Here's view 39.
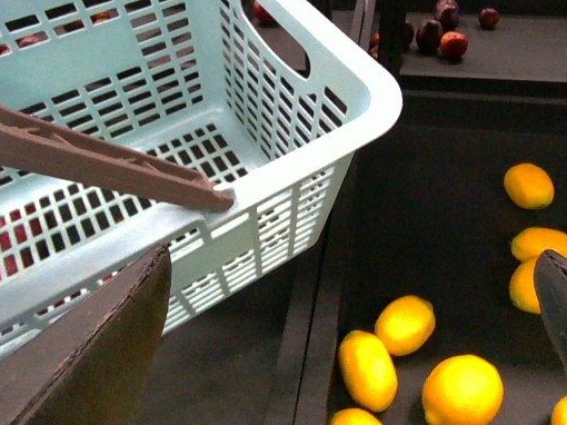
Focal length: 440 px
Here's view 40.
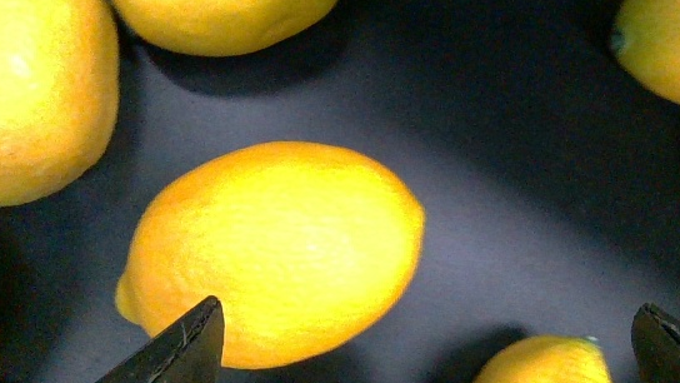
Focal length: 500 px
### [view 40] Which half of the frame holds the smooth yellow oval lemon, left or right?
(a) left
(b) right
(a)

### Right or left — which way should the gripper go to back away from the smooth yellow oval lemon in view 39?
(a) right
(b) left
(b)

